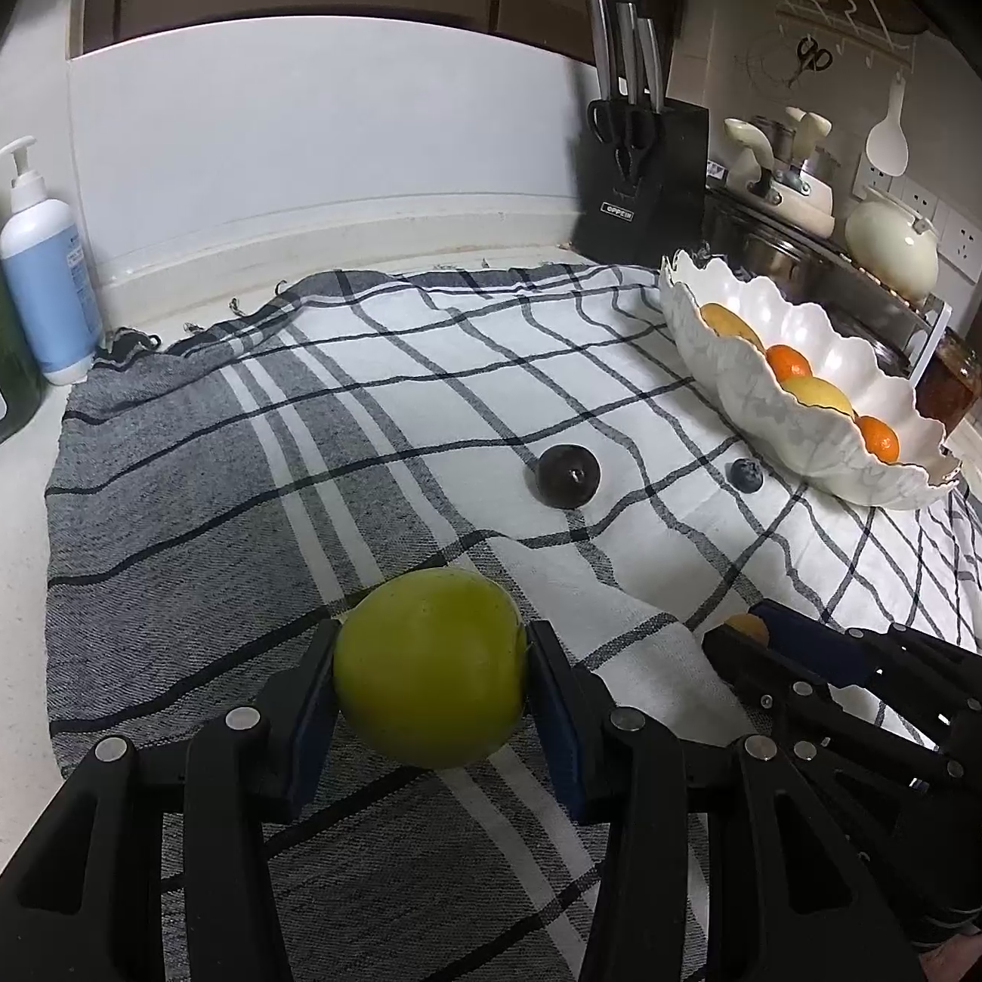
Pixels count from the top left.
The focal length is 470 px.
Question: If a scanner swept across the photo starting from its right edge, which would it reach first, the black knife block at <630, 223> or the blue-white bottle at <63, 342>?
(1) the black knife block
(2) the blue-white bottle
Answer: 1

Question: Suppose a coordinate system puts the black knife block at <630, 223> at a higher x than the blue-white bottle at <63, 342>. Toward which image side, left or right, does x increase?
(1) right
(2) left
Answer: 1

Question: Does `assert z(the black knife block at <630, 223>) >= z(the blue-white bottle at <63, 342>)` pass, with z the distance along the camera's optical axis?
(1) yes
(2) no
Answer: 1

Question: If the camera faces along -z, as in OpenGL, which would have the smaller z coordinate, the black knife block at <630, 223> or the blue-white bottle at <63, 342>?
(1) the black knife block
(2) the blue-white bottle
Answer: 1

